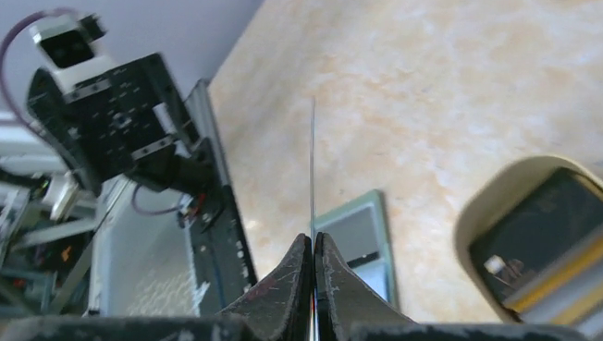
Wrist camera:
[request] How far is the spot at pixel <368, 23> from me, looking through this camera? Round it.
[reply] About 52 centimetres.
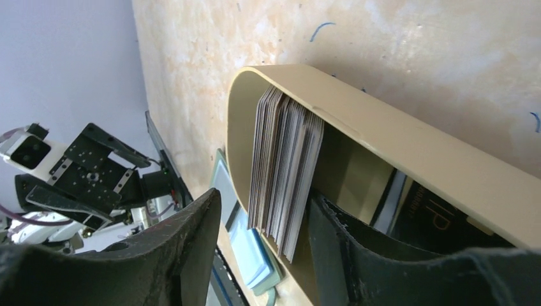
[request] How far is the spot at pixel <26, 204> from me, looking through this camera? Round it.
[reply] About 42 centimetres.
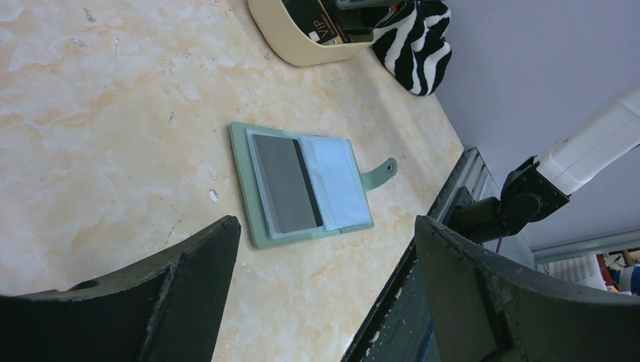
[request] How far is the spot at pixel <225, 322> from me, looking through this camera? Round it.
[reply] About 21 centimetres.
